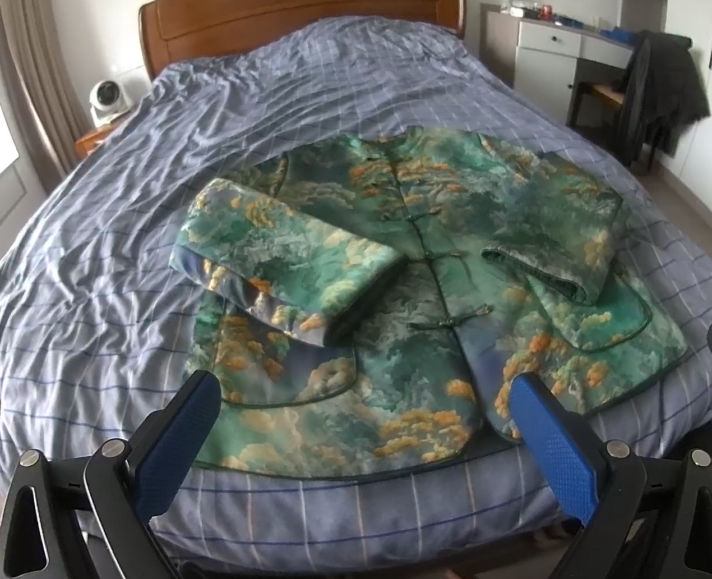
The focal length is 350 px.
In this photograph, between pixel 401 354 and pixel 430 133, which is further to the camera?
pixel 430 133

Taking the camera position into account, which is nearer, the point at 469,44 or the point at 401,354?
the point at 401,354

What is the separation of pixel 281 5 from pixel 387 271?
1785 millimetres

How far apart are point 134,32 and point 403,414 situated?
2.415 m

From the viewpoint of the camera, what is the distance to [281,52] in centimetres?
129.9

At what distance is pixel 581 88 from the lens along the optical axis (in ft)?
5.226

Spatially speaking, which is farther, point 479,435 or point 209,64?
point 209,64

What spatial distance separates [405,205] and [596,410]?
1.225 ft

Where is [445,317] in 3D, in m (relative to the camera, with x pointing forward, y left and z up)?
(0.339, -0.090, -0.029)

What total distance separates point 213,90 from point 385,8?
100.6cm

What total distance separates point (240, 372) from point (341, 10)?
1.853m

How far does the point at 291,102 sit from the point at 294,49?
0.638 metres

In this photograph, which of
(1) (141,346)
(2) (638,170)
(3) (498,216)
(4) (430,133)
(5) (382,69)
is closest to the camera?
(1) (141,346)

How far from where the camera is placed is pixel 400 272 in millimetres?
375

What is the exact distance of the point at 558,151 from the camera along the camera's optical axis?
1.964 feet

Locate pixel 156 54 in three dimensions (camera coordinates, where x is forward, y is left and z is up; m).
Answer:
(1.385, 1.147, 1.309)

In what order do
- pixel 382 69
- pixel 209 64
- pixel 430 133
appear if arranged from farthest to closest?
pixel 209 64, pixel 382 69, pixel 430 133

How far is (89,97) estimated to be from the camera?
4.635ft

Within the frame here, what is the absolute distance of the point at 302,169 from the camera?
566 millimetres

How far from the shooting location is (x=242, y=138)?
2.427 feet

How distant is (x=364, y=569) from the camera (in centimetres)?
24.9

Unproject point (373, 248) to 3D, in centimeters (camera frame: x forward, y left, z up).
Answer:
(38.4, -2.0, 4.5)

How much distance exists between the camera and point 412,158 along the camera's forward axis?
0.589 meters
